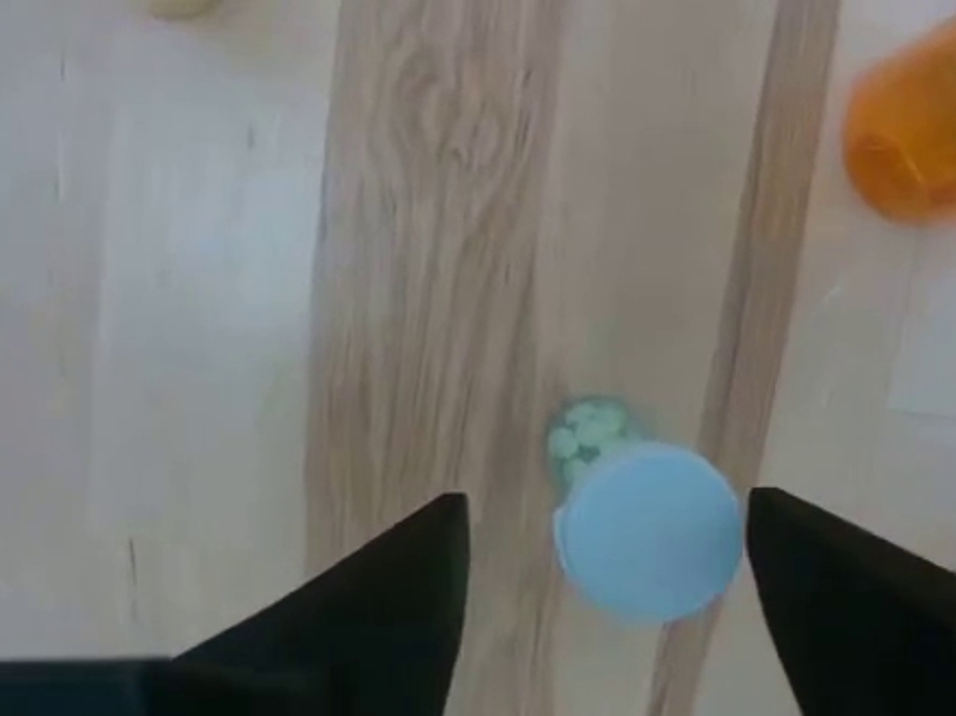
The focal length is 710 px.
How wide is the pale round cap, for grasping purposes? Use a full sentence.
Edge to edge, the pale round cap spans 24 millimetres.
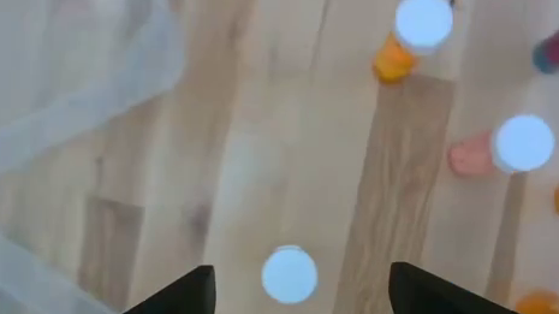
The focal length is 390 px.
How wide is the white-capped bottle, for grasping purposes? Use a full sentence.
Edge to edge, the white-capped bottle spans 26 millimetres.
